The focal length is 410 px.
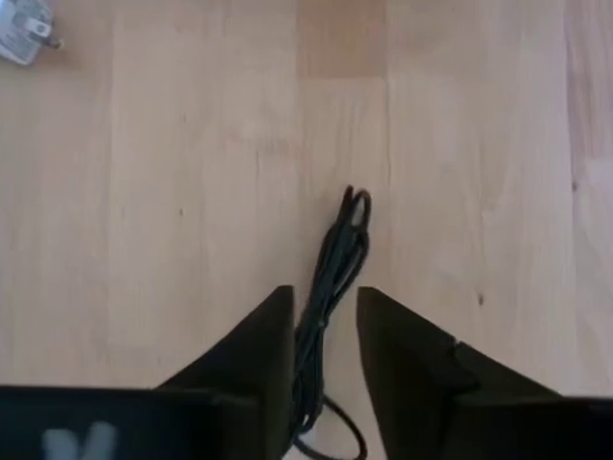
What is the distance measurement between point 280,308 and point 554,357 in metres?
0.188

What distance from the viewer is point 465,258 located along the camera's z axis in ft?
0.703

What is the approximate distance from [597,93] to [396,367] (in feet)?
0.735

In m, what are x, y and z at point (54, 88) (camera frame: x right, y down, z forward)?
(-0.128, -0.072, 0.200)

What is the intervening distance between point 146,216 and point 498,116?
0.615ft

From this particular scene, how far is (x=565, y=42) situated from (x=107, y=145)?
0.800 feet

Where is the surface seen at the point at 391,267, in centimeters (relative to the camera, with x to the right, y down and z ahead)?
(4.2, 1.9, 21.0)

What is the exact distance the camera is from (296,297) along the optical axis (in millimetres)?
204

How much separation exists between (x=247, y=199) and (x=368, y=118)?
7.5 cm

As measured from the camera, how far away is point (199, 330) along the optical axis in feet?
0.652

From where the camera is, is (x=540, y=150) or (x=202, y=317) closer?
(x=202, y=317)

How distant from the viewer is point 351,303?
207 mm

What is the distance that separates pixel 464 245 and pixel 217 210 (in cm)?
12.5

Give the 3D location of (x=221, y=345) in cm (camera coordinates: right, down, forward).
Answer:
(-1.4, 1.9, 6.8)

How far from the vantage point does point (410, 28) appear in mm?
220

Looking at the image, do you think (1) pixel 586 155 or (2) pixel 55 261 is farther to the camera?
(1) pixel 586 155

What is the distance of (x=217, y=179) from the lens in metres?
0.205

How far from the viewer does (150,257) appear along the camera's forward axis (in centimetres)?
19.9

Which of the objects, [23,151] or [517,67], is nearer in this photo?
[23,151]

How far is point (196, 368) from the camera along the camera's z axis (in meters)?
0.062

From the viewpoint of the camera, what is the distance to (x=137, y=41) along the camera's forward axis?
0.206m
